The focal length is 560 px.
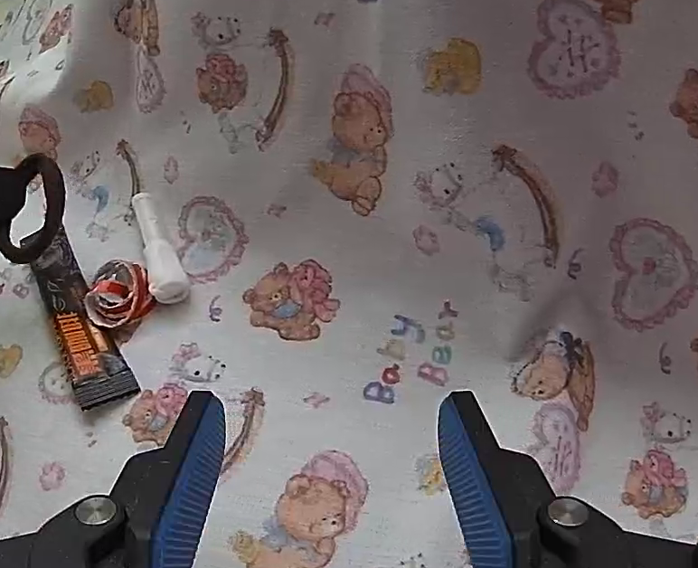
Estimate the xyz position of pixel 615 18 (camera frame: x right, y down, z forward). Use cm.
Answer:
(6.7, -6.5, 11.4)

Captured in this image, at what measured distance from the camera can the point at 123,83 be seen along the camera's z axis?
21.5cm

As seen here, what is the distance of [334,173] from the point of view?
7.19 inches

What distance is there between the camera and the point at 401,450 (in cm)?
16.1

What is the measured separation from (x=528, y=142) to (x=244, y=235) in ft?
0.359

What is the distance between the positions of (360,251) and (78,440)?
0.116 m

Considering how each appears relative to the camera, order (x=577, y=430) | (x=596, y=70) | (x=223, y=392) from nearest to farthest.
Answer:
(x=596, y=70) < (x=577, y=430) < (x=223, y=392)

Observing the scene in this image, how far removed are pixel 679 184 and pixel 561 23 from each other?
0.056 metres

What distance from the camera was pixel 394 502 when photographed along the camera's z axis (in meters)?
0.152

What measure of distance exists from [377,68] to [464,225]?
0.054 m

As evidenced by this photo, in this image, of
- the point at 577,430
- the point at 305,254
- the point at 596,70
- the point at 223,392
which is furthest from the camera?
the point at 305,254

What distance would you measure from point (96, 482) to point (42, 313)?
77 millimetres

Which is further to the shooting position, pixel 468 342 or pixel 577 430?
pixel 468 342

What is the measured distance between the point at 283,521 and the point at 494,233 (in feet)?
0.343

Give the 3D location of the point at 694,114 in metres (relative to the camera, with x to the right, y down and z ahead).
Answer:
(0.090, -0.043, 0.119)

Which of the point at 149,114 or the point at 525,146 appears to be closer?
the point at 525,146

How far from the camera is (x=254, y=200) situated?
198mm

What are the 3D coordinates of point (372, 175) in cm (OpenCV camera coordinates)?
(0.8, -3.5, 17.6)

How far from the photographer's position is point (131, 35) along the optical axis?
205 millimetres

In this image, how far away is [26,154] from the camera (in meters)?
0.238

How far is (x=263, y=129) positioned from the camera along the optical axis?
186 millimetres

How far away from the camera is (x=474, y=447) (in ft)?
0.313

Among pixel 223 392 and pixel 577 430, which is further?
pixel 223 392
